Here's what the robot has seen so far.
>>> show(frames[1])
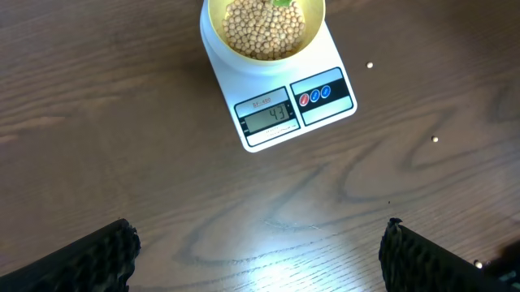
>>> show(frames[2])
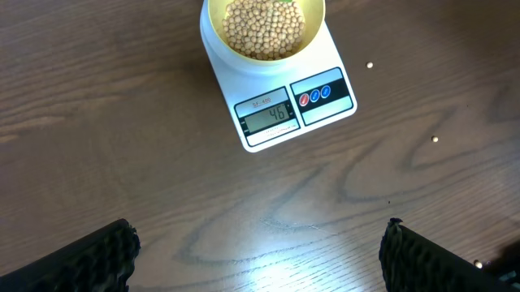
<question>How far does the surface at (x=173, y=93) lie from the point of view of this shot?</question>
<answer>Depth: 0.335 metres.</answer>
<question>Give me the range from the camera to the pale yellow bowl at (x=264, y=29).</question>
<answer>Estimated at 0.295 metres.</answer>
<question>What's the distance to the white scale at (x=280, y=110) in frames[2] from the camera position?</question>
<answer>I'd estimate 0.321 metres.</answer>
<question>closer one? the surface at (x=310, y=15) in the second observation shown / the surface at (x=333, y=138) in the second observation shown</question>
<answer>The surface at (x=310, y=15) in the second observation shown sits closer.</answer>
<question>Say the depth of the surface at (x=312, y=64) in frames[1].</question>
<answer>It's 0.323 metres away.</answer>
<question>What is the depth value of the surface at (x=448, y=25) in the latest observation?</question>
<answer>The surface at (x=448, y=25) in the latest observation sits about 0.360 metres away.</answer>
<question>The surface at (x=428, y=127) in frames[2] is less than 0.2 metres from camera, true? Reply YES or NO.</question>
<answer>NO</answer>
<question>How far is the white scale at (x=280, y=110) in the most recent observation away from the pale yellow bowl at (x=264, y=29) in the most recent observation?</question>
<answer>It's about 0.093 metres.</answer>
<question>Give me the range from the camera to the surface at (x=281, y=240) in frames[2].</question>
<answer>Roughly 0.325 metres.</answer>
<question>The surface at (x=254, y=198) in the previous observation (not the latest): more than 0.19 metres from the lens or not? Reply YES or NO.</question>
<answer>YES</answer>
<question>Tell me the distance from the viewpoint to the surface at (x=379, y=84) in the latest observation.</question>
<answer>Approximately 0.348 metres.</answer>
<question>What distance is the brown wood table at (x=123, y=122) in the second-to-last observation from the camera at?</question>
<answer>I'd estimate 0.330 metres.</answer>
